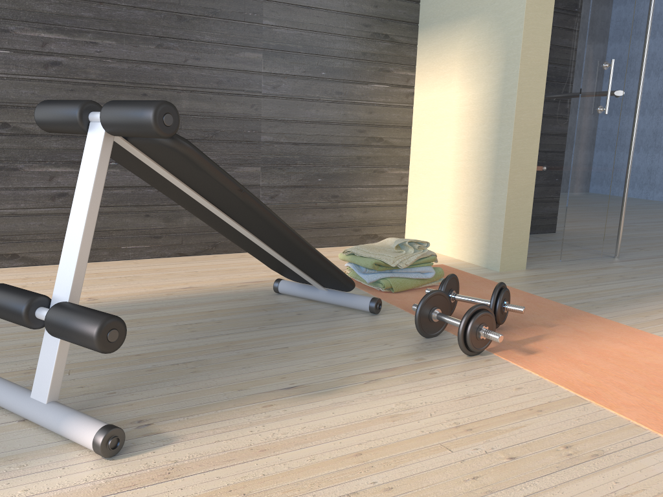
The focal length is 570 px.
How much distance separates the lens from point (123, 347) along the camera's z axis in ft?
6.00

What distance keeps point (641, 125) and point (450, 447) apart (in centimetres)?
793

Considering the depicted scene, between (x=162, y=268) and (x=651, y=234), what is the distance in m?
3.89

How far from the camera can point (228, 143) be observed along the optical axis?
3161 millimetres

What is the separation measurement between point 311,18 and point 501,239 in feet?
5.34

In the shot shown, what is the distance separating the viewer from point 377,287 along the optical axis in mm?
2619

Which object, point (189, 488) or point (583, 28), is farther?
point (583, 28)

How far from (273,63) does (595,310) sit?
2.08 meters

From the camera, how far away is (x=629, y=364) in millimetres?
1847

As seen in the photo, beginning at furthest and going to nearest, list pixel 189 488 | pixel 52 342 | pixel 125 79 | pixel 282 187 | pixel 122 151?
1. pixel 282 187
2. pixel 125 79
3. pixel 122 151
4. pixel 52 342
5. pixel 189 488

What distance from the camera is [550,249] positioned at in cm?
383

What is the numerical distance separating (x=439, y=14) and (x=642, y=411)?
2.64 meters

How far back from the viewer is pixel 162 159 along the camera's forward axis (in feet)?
4.78

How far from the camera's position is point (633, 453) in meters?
1.32

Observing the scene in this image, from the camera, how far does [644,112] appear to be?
7.79m

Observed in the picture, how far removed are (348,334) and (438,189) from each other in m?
1.73

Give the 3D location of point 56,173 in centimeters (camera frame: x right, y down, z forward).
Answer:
(-134, -37, 279)

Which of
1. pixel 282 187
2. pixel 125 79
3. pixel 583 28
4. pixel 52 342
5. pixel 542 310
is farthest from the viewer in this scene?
pixel 583 28

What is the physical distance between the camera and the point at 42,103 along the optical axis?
143 centimetres

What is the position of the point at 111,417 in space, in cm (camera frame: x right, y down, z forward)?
(-53, 41, 138)

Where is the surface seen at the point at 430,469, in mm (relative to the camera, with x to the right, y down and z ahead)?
(210, 470, 1220)

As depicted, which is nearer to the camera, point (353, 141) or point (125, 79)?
point (125, 79)

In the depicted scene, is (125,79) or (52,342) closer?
(52,342)
